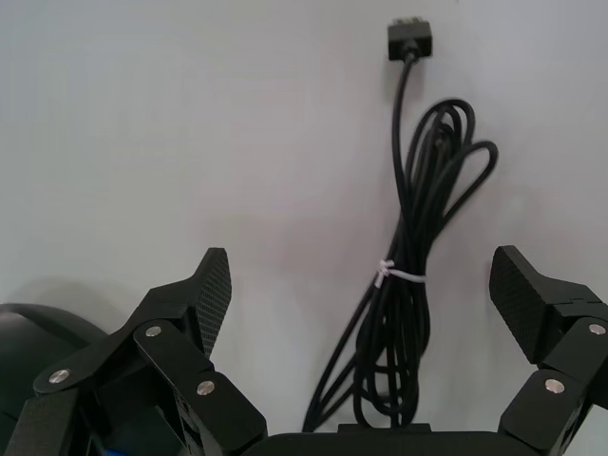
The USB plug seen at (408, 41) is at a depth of 6.3 inches.
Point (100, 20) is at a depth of 8.5 inches.
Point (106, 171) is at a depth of 8.4 inches.
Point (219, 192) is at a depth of 7.7 inches.
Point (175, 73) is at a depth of 8.0 inches.
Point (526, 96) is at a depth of 6.3 inches.
